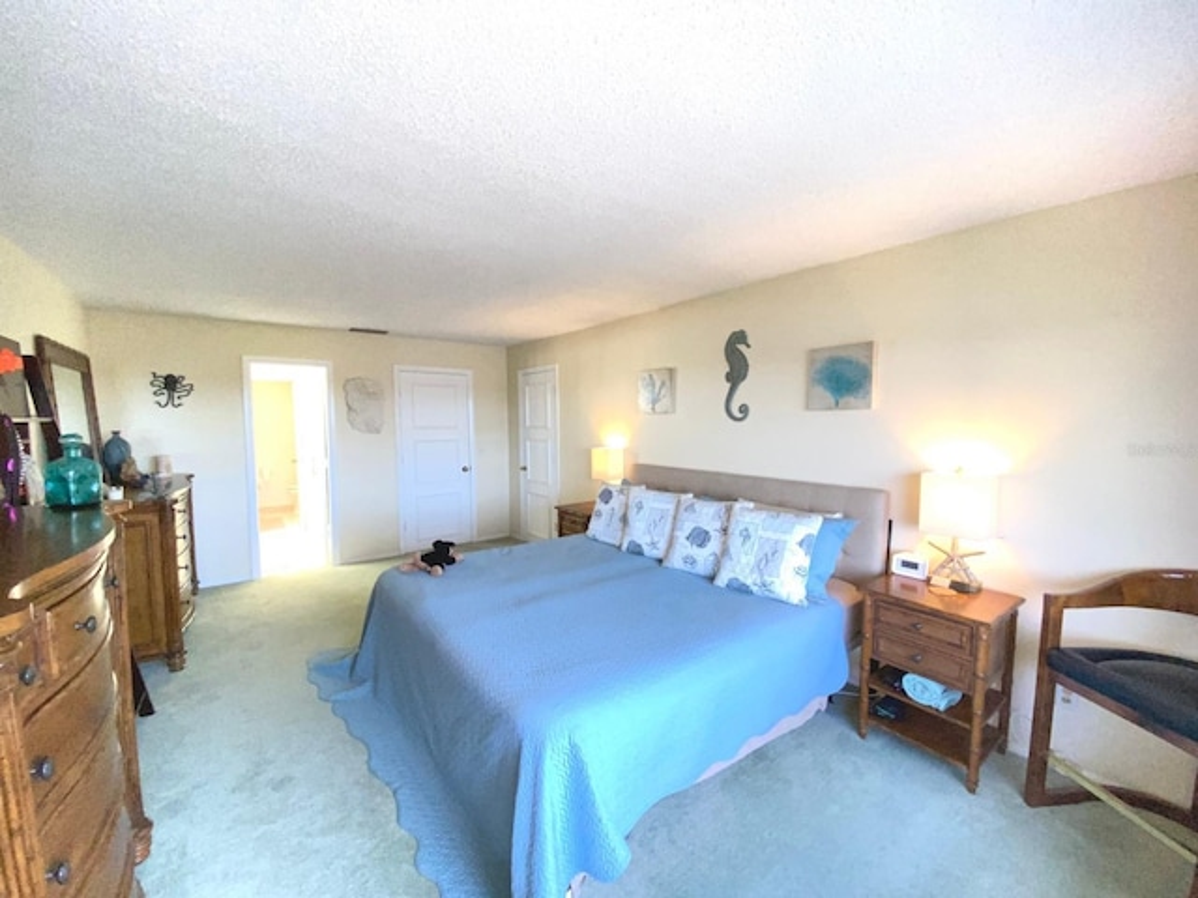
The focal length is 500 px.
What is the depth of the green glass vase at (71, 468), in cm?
161.5
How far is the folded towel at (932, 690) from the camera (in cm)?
220.3
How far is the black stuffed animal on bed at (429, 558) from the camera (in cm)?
288.7
